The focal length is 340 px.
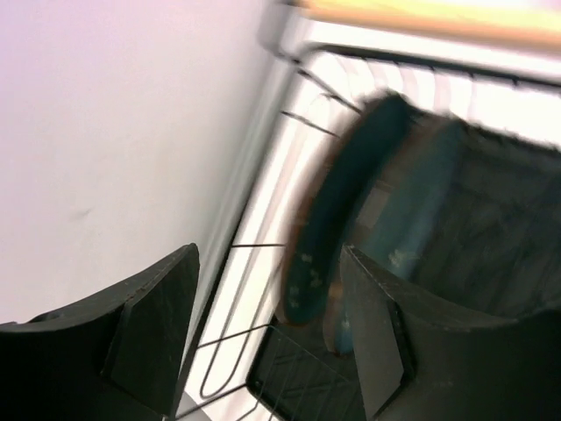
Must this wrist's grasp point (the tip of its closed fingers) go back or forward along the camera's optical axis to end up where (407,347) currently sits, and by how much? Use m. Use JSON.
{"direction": "back", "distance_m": 0.079}

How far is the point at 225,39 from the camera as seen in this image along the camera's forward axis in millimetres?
476

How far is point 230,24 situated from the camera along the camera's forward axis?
0.47 m

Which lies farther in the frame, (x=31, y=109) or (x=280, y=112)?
(x=31, y=109)

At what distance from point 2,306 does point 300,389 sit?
383 mm

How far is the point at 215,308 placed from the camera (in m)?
0.35

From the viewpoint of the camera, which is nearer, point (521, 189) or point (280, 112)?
point (280, 112)

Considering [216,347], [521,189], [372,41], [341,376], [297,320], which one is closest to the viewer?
[372,41]

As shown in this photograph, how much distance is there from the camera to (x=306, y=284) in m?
0.30

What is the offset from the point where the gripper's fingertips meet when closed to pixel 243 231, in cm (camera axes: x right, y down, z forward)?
(-3.2, 0.2, 18.2)

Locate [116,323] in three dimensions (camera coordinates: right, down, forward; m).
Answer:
(-0.037, 0.025, 0.076)

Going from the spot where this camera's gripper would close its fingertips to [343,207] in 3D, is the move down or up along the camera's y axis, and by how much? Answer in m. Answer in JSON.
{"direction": "up", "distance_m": 0.022}

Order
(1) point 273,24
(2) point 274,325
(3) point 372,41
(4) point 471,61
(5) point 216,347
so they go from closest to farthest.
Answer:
(4) point 471,61 → (3) point 372,41 → (5) point 216,347 → (2) point 274,325 → (1) point 273,24

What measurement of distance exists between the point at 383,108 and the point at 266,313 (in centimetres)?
29.1

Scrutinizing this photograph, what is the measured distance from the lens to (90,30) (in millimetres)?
353

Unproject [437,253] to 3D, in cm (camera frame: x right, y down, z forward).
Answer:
(16.8, 4.6, 37.2)

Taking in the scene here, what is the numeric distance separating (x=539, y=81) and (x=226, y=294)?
306 mm

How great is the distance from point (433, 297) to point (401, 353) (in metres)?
0.02

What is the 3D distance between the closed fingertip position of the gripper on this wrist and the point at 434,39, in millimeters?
163

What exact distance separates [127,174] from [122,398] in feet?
1.38

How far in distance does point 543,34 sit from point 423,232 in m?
0.24

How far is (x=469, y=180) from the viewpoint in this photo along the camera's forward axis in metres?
0.35

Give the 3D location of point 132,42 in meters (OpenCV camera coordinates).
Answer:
(-0.172, -0.192, 0.388)

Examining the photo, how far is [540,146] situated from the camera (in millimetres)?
318

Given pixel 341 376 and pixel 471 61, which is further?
pixel 341 376

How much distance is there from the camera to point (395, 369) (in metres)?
0.08

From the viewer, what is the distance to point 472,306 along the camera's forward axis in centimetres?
35.5
